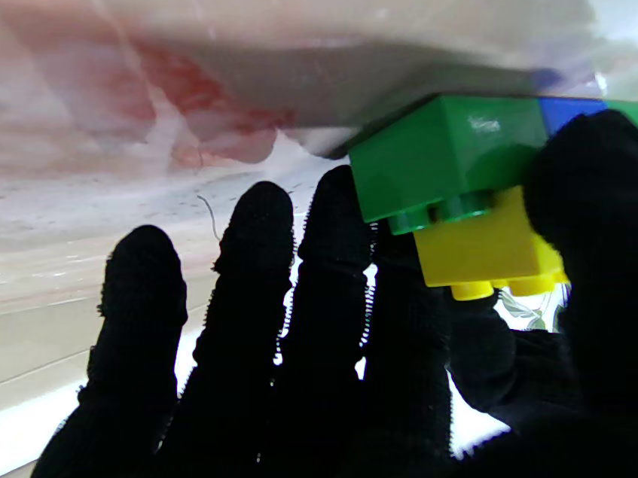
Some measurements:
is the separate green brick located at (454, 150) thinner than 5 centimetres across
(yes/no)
Yes.
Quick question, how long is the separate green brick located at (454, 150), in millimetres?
41 millimetres, roughly.
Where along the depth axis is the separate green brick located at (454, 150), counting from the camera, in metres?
I'd estimate 0.074 metres.
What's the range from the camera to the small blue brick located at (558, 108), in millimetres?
92 millimetres.
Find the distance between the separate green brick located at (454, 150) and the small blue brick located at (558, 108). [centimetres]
Straight line: 3.8 centimetres.
